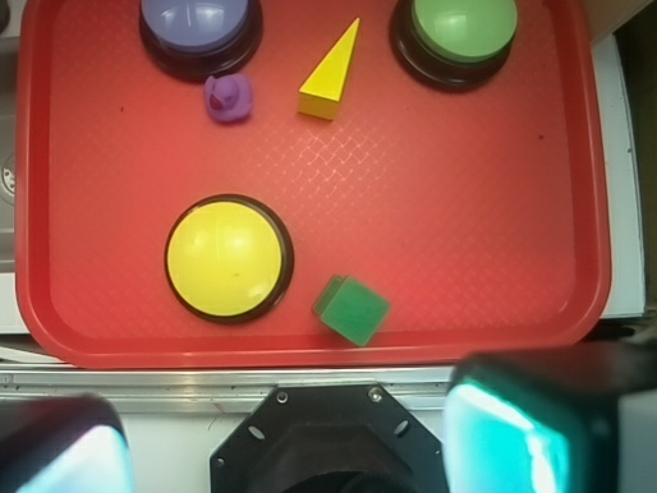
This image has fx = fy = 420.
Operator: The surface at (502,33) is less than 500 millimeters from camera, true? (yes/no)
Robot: yes
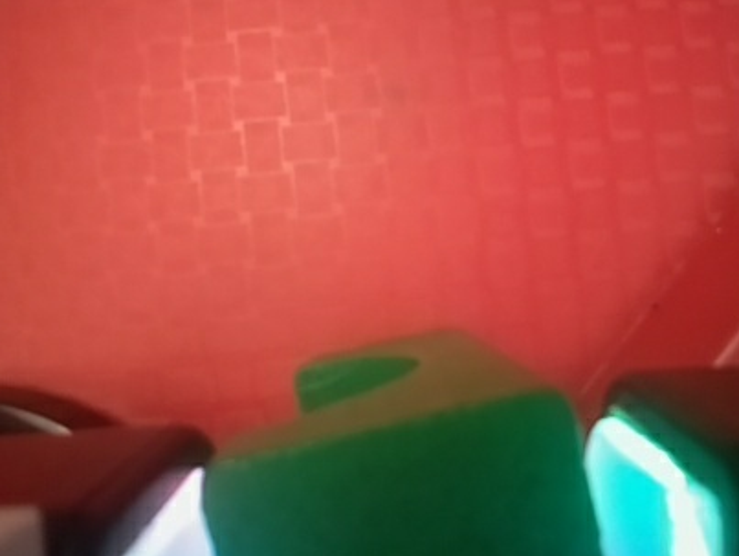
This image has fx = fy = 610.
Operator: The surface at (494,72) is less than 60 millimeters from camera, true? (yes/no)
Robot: no
